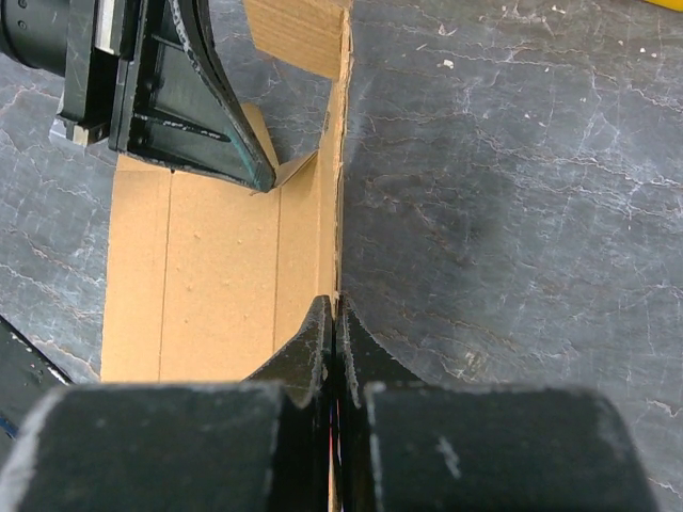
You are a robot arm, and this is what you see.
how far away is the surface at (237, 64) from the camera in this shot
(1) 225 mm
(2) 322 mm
(2) 322 mm
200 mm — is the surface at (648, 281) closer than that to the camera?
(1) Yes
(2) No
(2) No
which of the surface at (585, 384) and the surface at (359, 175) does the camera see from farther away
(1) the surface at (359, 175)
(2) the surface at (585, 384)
(1) the surface at (359, 175)
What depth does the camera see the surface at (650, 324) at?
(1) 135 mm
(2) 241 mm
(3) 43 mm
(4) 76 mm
(2) 241 mm
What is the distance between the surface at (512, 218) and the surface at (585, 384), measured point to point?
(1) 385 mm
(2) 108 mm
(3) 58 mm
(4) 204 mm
(2) 108 mm
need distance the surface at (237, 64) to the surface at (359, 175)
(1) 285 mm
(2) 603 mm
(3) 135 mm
(3) 135 mm
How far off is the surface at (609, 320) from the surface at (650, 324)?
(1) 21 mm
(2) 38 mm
(1) 21 mm
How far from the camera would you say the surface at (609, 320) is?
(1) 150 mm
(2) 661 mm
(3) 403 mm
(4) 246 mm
(4) 246 mm
